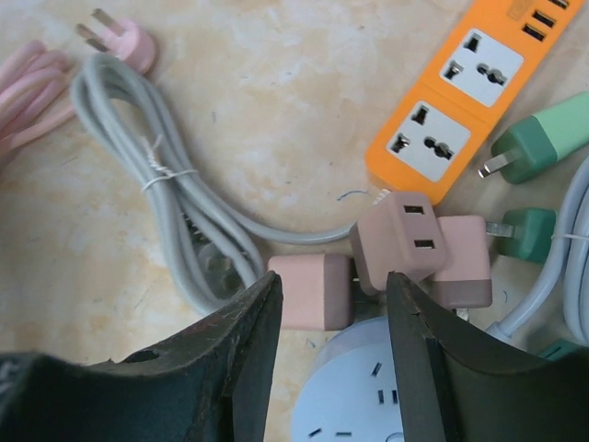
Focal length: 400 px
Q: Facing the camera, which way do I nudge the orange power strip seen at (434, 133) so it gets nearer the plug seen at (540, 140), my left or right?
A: left
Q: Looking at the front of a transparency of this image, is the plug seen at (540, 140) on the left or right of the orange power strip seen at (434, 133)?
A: right
